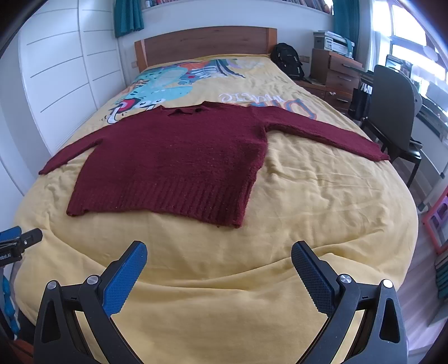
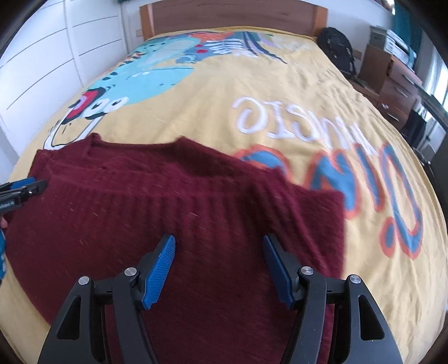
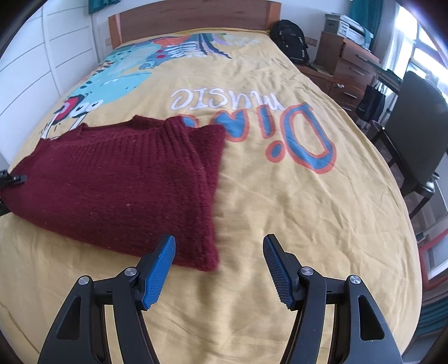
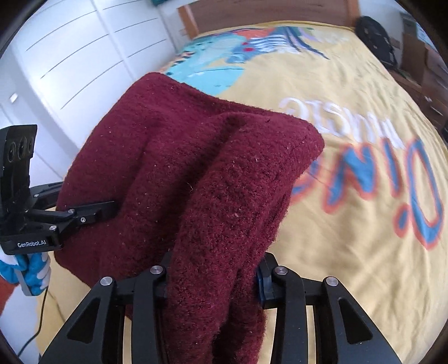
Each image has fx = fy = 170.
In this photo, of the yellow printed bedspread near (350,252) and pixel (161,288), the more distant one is the yellow printed bedspread near (350,252).
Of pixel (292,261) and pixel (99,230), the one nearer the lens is pixel (99,230).
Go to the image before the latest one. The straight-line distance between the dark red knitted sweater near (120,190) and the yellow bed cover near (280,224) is 0.195 meters.
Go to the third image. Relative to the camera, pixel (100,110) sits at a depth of 0.361 meters.
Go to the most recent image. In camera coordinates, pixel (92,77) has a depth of 0.738 meters.
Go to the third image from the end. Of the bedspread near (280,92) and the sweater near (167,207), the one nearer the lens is the sweater.
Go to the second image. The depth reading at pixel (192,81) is 0.350 meters.
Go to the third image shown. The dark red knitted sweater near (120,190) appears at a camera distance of 0.184 meters.
